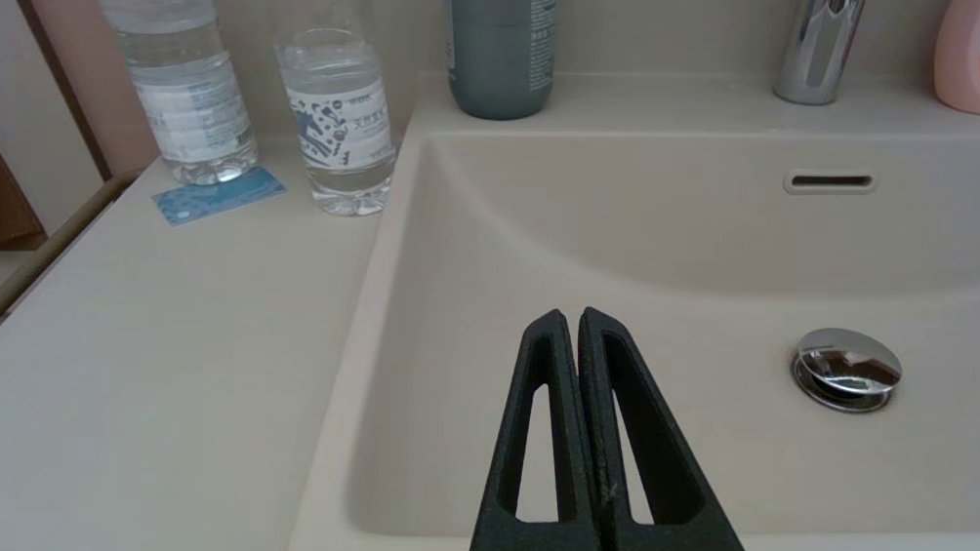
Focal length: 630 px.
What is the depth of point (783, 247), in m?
0.488
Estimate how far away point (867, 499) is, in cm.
36.9
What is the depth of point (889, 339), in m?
0.471
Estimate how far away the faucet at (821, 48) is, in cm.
46.5
